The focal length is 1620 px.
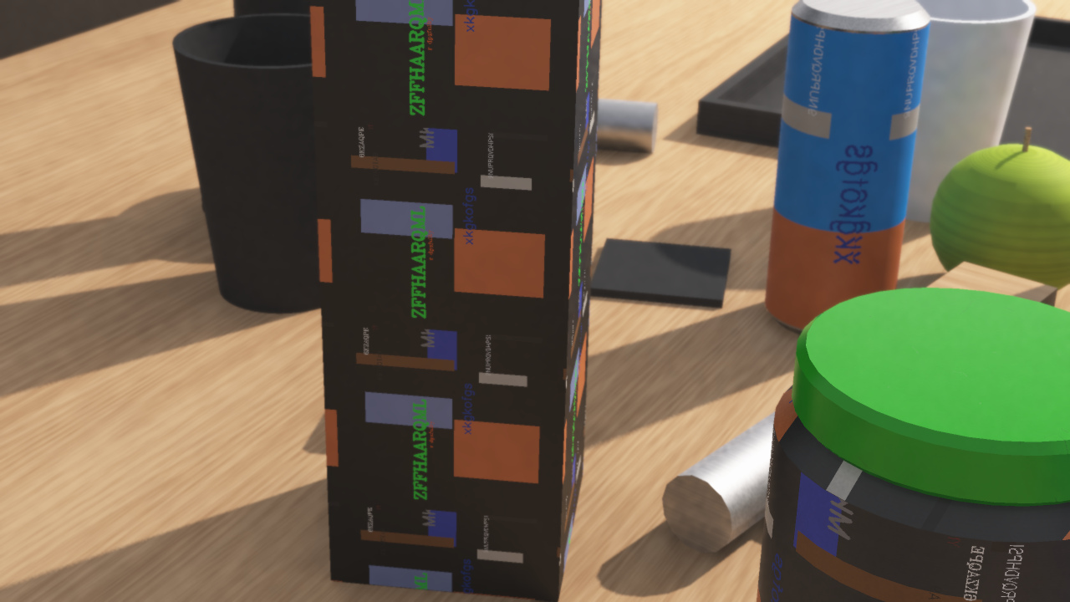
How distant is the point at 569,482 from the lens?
499 millimetres

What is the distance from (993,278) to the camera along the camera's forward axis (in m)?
0.624

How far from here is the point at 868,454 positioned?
334 mm

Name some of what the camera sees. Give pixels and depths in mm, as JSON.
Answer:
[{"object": "can", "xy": [843, 153], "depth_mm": 622}]

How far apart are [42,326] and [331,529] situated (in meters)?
0.224

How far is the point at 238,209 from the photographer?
2.128 feet

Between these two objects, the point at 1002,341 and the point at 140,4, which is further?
the point at 140,4

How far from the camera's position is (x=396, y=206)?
17.41 inches

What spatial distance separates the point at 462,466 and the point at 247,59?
0.918ft

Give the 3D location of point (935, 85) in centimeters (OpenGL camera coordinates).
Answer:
(18.5, 9.9, -74.5)

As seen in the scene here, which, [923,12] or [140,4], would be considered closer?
[923,12]

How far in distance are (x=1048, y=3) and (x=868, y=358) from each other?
0.908 meters

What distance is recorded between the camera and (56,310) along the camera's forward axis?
669 millimetres

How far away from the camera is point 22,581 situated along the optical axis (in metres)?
0.494

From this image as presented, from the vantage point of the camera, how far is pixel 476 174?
43.5 centimetres

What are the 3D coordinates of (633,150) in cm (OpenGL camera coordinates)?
(5.2, 8.0, -85.7)

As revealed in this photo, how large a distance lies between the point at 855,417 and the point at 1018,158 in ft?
1.236

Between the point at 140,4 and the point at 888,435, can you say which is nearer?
the point at 888,435
